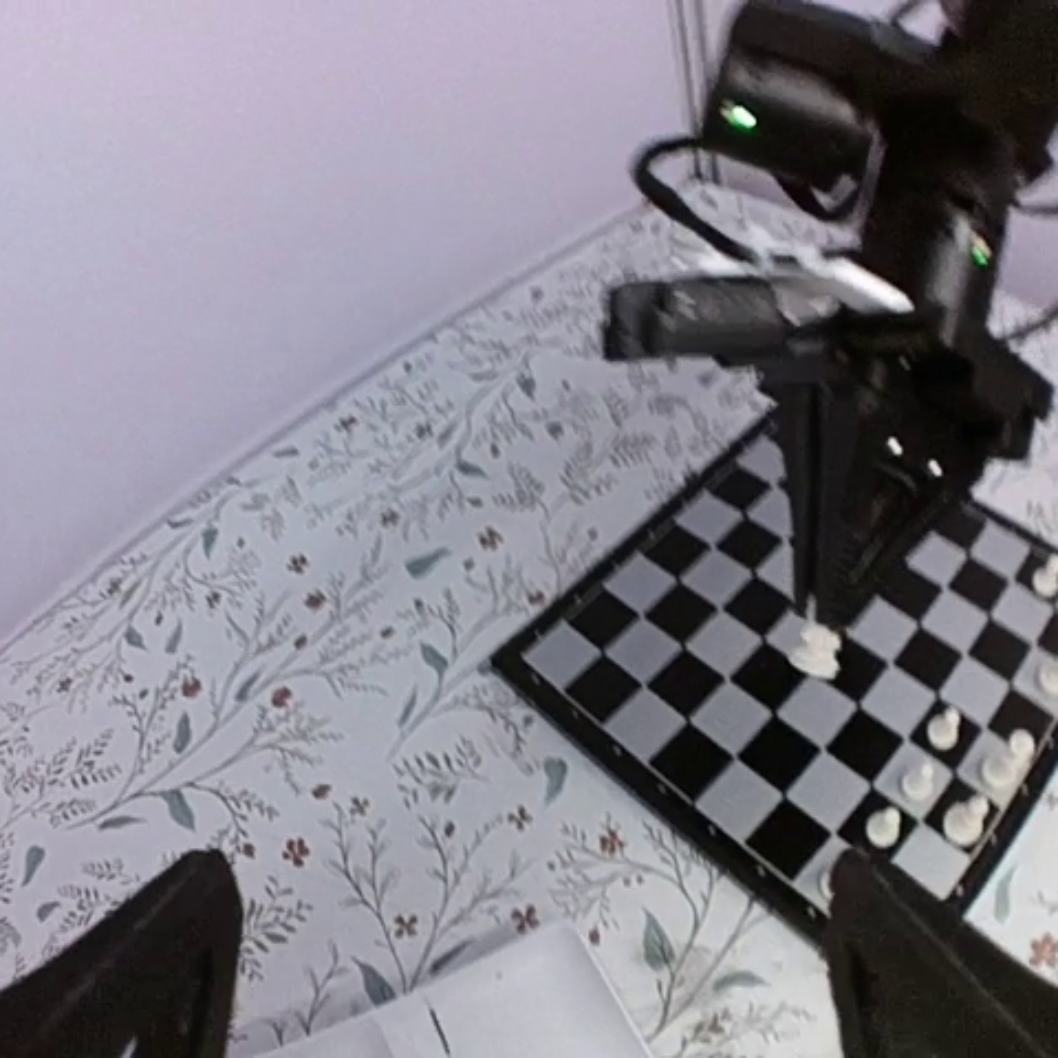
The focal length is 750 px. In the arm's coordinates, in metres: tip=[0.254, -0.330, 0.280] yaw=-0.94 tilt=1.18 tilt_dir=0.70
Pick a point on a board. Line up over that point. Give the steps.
Board: pixel (655, 662)
Going straight down, the gripper lands at: (631, 1016)
Offset right in the image ≈ 0.024 m
Offset up in the image ≈ 0.183 m
Image right, in the arm's axes = (cos(yaw), sin(yaw)) = (cos(-0.94), sin(-0.94)) = (0.590, -0.808)
Image up, in the arm's axes = (-sin(yaw), cos(yaw)) = (0.808, 0.590)
Move = offset right * image right + offset up * image up = 0.024 * (0.590, -0.808) + 0.183 * (0.808, 0.590) = (0.162, 0.089) m
Target = tip + move = (0.254, -0.330) + (0.162, 0.089) = (0.416, -0.241) m
Distance to move = sqrt(0.162^2 + 0.089^2) = 0.185 m
Lined up before moving (within 0.02 m)? 0.185 >= 0.02, so no
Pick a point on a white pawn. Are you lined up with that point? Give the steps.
White pawn: pixel (1048, 578)
Going straight down, the gripper lands at: (631, 1016)
Offset right in the image ≈ 0.264 m
Offset up in the image ≈ 0.196 m
Image right, in the arm's axes = (cos(yaw), sin(yaw)) = (cos(-0.94), sin(-0.94)) = (0.590, -0.808)
Image up, in the arm's axes = (-sin(yaw), cos(yaw)) = (0.808, 0.590)
Move = offset right * image right + offset up * image up = 0.264 * (0.590, -0.808) + 0.196 * (0.808, 0.590) = (0.314, -0.098) m
Target = tip + move = (0.254, -0.330) + (0.314, -0.098) = (0.568, -0.428) m
Distance to move = sqrt(0.314^2 + (-0.098)^2) = 0.329 m
Lined up (within 0.02 m)? 0.329 >= 0.02, so no
